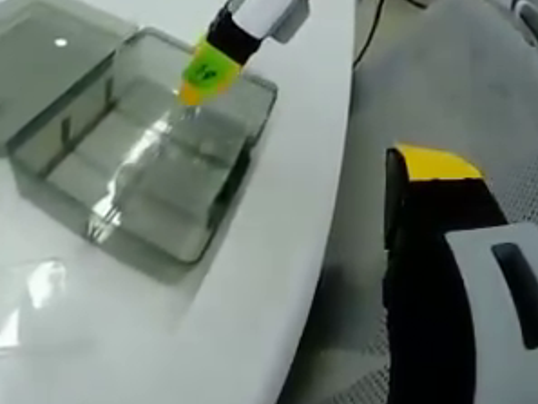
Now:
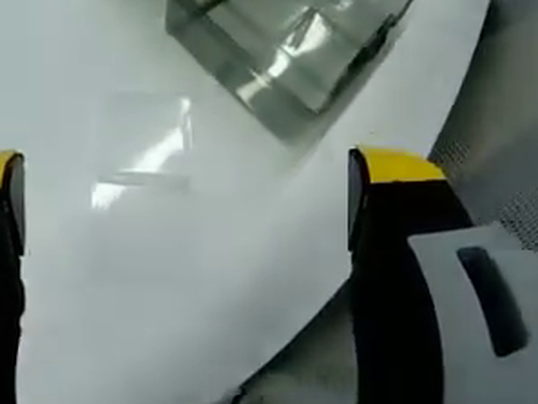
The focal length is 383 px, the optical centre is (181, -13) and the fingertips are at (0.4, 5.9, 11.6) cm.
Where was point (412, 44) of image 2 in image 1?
[277, 156]
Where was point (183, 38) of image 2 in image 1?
[38, 201]
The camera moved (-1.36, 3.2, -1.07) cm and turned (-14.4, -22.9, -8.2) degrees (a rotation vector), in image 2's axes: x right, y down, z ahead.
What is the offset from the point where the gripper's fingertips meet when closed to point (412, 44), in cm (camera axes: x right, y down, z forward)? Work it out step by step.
Match in image 1: (277, 156)
Lens distortion: too large to triangulate
Depth ≈ 26.6 cm
Right of the camera ≈ 18.6 cm
Down from the camera ≈ 4.6 cm
From the fingertips = (right, down, depth) - fingertips = (18.6, 4.6, 26.6) - (0.4, 5.9, 11.6) = (18.2, -1.3, 15.0) cm
Would the fingertips close on that exact spot? no
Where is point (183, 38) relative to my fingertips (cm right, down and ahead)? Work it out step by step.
Match in image 1: (38, 201)
Lens distortion: too large to triangulate
Depth ≈ 23.7 cm
Right of the camera = (x - centre x) · depth / focal length = (183 - 181) · 23.7 / 383 = 0.1 cm
Down from the camera = (y - centre y) · depth / focal length = (38 - (-13)) · 23.7 / 383 = 3.2 cm
From the fingertips = (right, down, depth) - fingertips = (0.1, 3.2, 23.7) - (0.4, 5.9, 11.6) = (-0.3, -2.7, 12.1) cm
Would the fingertips close on that exact spot? no
